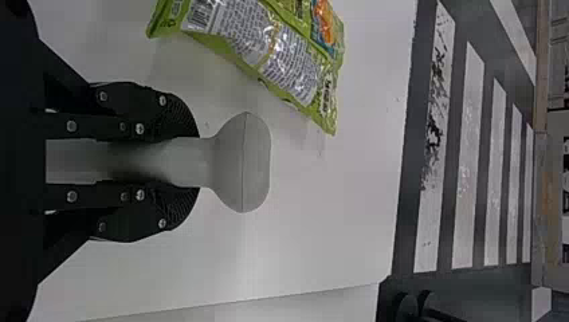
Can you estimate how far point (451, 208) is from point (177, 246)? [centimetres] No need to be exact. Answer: Straight line: 284 cm.
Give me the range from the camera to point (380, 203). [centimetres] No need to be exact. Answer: 49 cm from the camera.
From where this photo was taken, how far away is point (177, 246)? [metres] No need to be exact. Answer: Roughly 0.27 m from the viewpoint.
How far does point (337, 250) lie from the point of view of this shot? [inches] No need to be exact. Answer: Maybe 16 in.
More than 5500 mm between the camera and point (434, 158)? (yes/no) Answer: No.
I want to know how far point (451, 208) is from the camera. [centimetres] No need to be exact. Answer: Approximately 261 cm.
